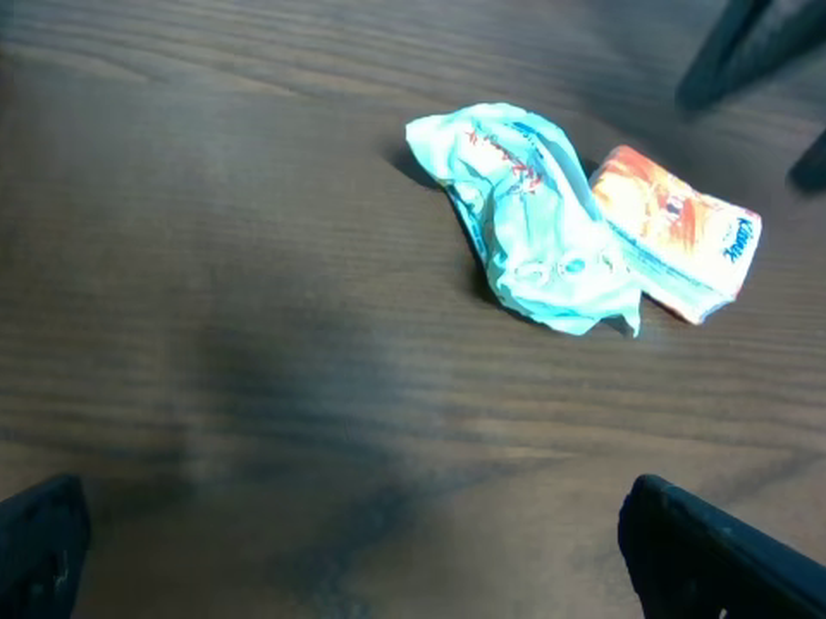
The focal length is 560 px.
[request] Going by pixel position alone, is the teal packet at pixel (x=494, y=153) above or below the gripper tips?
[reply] above
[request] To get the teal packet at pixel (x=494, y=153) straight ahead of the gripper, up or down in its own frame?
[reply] up
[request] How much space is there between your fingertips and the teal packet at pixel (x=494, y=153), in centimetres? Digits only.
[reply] 17.3
